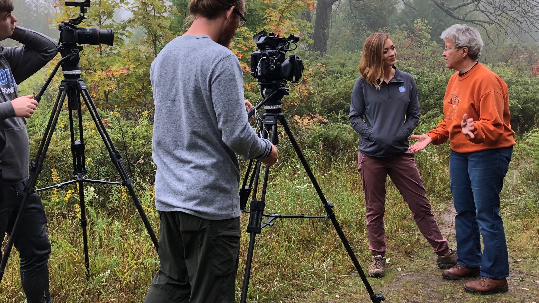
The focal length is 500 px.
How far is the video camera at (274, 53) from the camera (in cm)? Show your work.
Edge pixels: (264, 28), (264, 86)
Actual size ≈ 29.2 cm
Size in pixels = 86 - 28 = 58 px
Distance from the camera = focal length × actual size / size in pixels = 500 × 29.2 / 58 = 251.7 cm
